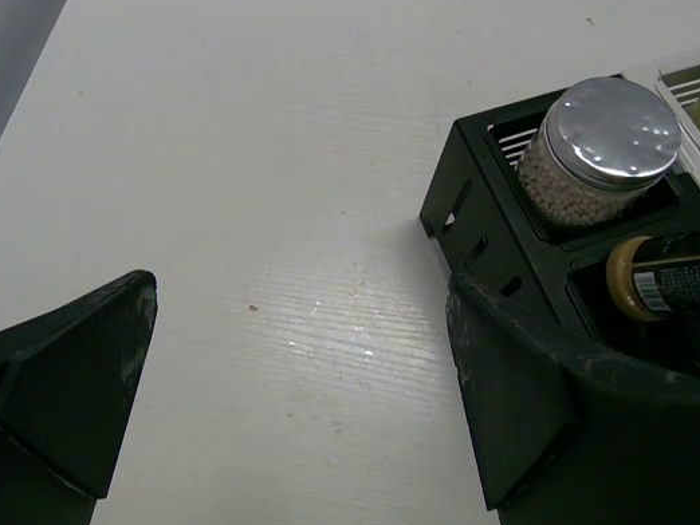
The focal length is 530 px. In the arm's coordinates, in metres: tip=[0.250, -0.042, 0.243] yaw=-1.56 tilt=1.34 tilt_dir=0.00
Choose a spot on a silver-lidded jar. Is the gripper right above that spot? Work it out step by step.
Silver-lidded jar: pixel (605, 142)
Where the gripper would land: (303, 398)
Error right in the image ≈ 0.135 m
Error up in the image ≈ 0.087 m
Image right, in the arm's axes = (cos(yaw), sin(yaw)) = (cos(-1.56), sin(-1.56)) = (0.011, -1.000)
Image up, in the arm's axes = (-sin(yaw), cos(yaw)) = (1.000, 0.011)
Move = error right · image right + error up · image up = 0.135 · (0.011, -1.000) + 0.087 · (1.000, 0.011) = (0.088, -0.134) m
Target = tip + move = (0.250, -0.042) + (0.088, -0.134) = (0.338, -0.176) m
Length of the move = √(0.088² + (-0.134)²) = 0.160 m
Lined up (within 0.02 m)? 0.160 ≥ 0.02, so no
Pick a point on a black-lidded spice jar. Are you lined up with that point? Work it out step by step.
Black-lidded spice jar: pixel (689, 273)
Where the gripper would land: (303, 398)
Error right in the image ≈ 0.156 m
Error up in the image ≈ 0.024 m
Image right, in the arm's axes = (cos(yaw), sin(yaw)) = (cos(-1.56), sin(-1.56)) = (0.011, -1.000)
Image up, in the arm's axes = (-sin(yaw), cos(yaw)) = (1.000, 0.011)
Move = error right · image right + error up · image up = 0.156 · (0.011, -1.000) + 0.024 · (1.000, 0.011) = (0.026, -0.156) m
Target = tip + move = (0.250, -0.042) + (0.026, -0.156) = (0.276, -0.198) m
Length of the move = √(0.026² + (-0.156)²) = 0.158 m
Lined up (within 0.02 m)? 0.158 ≥ 0.02, so no
